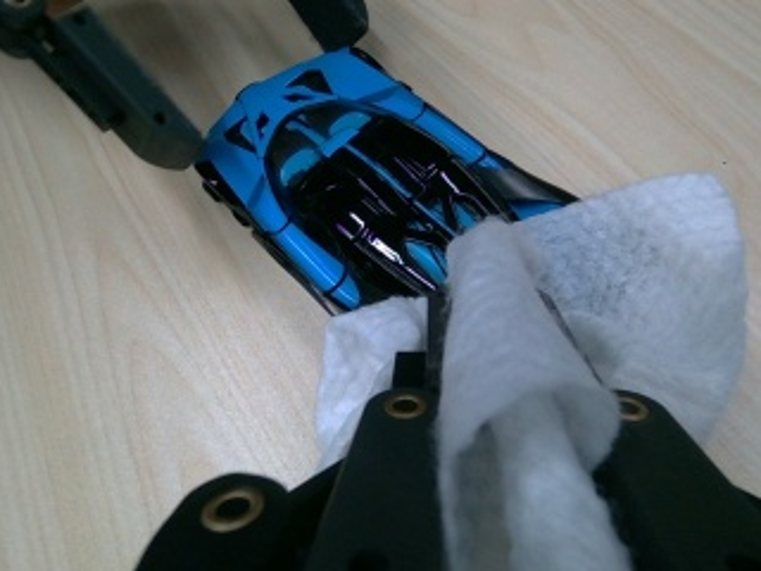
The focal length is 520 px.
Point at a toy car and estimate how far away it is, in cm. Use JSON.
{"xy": [353, 177], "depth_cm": 14.3}
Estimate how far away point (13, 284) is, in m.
0.170
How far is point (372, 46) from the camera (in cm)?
20.8
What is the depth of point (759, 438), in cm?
12.9
